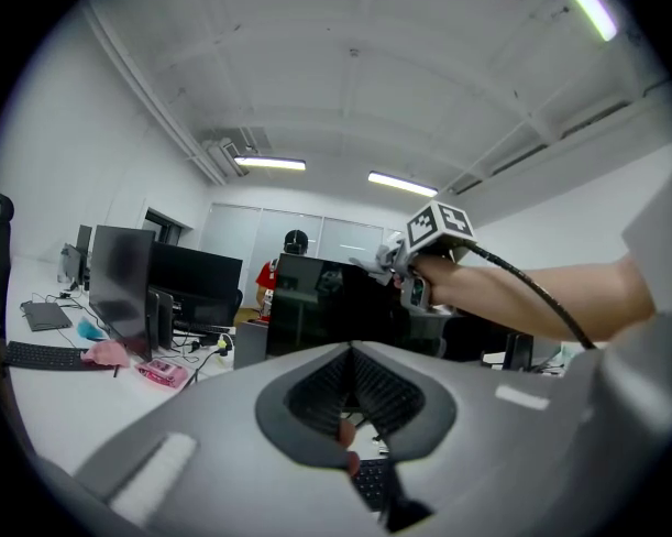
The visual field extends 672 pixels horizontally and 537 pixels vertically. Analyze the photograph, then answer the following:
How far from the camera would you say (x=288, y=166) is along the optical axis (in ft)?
7.399

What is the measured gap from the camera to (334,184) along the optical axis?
301.2 centimetres

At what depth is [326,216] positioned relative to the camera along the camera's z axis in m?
2.962

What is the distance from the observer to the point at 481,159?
1471 millimetres

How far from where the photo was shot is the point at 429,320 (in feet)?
1.224

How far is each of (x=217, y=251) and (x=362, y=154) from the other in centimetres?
334.5

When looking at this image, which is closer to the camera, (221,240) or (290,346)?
(290,346)

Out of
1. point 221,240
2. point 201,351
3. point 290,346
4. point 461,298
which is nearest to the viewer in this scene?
point 461,298

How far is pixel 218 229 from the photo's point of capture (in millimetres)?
2822

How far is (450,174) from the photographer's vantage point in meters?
2.674

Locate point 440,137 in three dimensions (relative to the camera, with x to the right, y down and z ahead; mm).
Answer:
(1648, -2102, 1912)

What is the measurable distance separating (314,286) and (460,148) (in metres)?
3.375

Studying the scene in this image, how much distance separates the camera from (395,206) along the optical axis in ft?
10.060

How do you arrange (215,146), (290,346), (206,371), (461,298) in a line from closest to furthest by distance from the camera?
(461,298) < (290,346) < (206,371) < (215,146)

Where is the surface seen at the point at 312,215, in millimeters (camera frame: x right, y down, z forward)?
(-430, -980, 2946)

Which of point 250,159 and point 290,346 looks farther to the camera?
point 250,159

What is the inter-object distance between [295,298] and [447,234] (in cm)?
30.7

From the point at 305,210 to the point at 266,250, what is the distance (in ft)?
3.303

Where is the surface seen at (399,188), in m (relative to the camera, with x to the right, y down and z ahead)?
(1.321, -1.667, 3.093)

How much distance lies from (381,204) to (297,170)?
1814mm

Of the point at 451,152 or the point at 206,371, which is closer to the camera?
the point at 206,371

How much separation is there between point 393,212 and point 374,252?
914 mm

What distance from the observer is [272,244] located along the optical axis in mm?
2861
